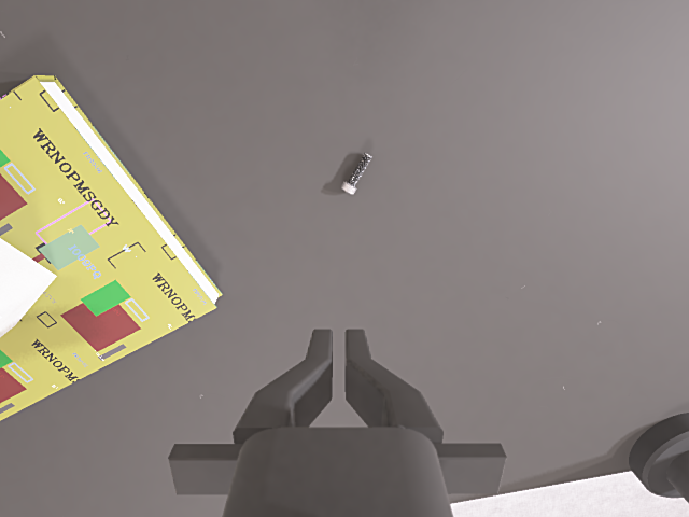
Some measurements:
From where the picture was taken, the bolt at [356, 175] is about 0.244 m away.
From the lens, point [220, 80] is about 0.225 m away.
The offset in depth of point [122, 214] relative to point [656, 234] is -0.051 m.
